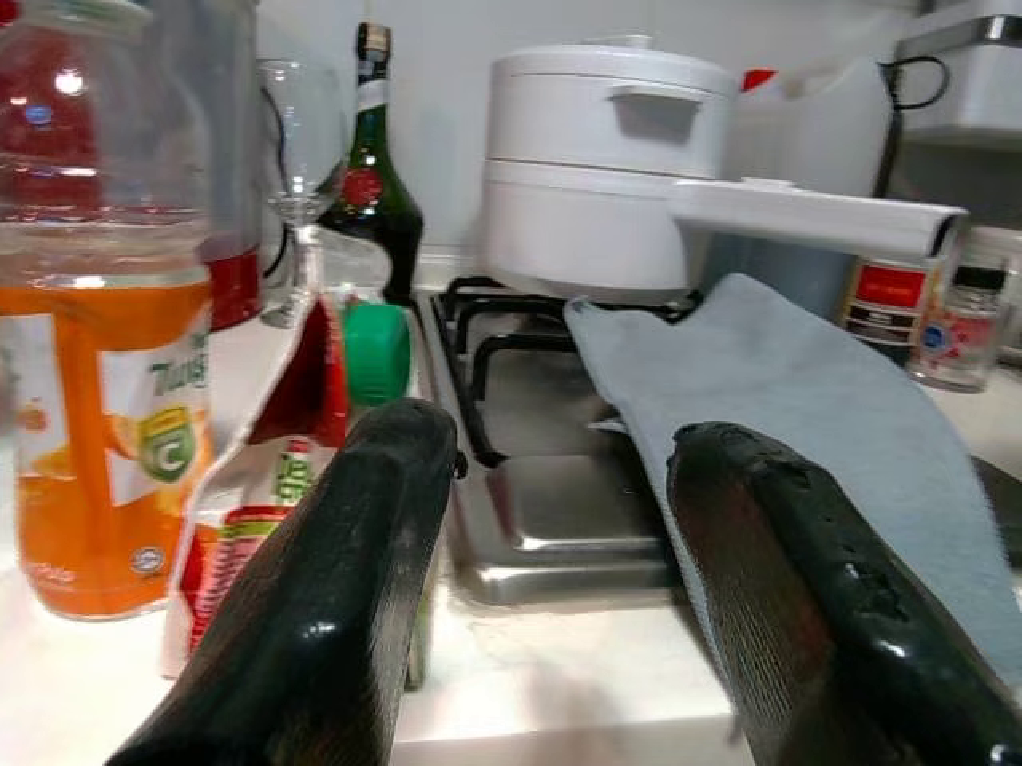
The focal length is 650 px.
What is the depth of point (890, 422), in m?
0.259
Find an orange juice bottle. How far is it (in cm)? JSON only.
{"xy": [104, 283], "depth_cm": 16.3}
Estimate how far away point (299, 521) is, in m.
0.067
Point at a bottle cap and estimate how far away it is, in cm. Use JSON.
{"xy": [377, 343], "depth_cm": 17.3}
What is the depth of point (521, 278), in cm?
48.6
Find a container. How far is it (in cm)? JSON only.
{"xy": [615, 107], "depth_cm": 43.0}
